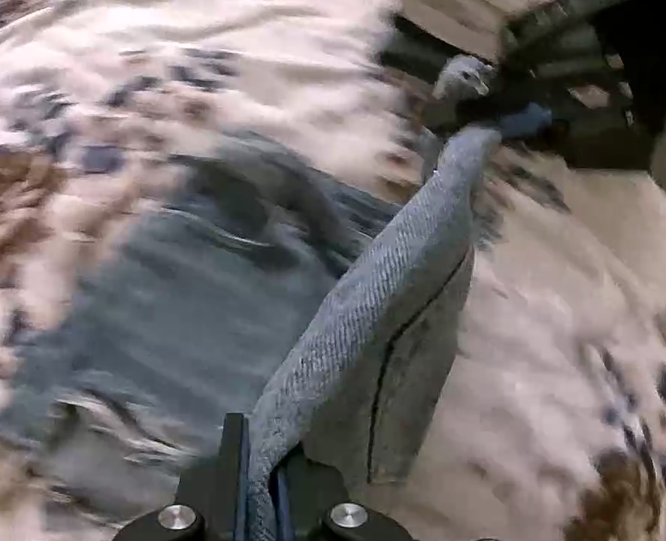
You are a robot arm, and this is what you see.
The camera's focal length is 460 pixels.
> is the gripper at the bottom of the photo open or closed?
closed on some fabric
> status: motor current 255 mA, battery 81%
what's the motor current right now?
it's 255 mA
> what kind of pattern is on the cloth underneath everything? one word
floral
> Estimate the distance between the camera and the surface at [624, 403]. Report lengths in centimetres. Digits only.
33.3
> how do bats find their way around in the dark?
most bats make high-pitched sounds and listen for the echoes.
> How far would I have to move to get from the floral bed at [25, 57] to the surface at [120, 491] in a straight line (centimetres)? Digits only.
43.4
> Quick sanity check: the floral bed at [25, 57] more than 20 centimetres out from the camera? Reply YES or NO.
YES
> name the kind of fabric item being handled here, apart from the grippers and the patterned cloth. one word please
denim
